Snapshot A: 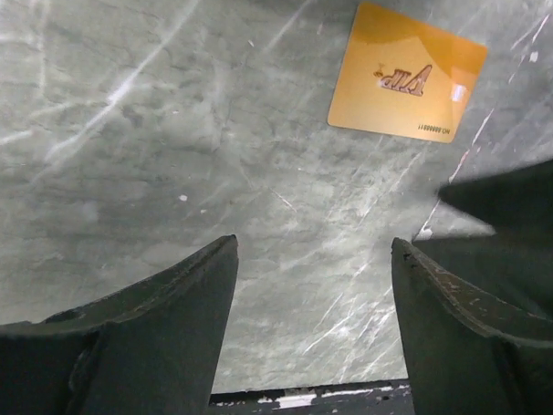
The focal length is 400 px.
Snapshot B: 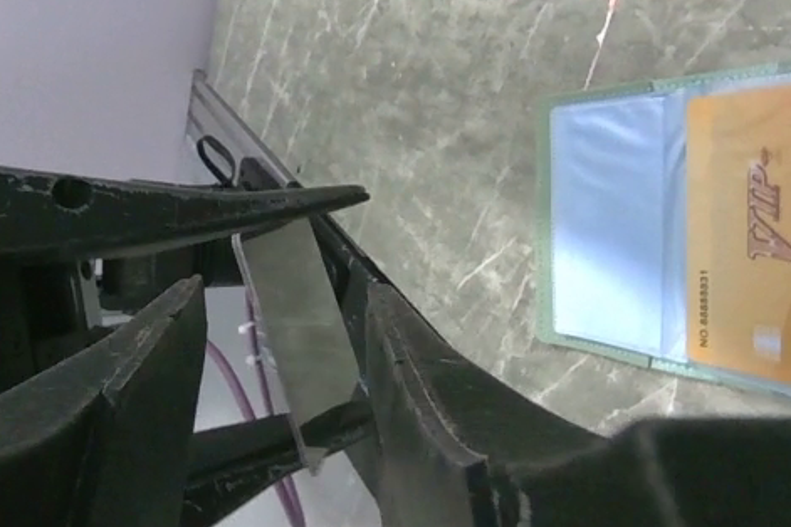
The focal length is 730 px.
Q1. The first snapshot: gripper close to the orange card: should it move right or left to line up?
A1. right

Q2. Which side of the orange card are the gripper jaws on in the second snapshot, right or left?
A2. left

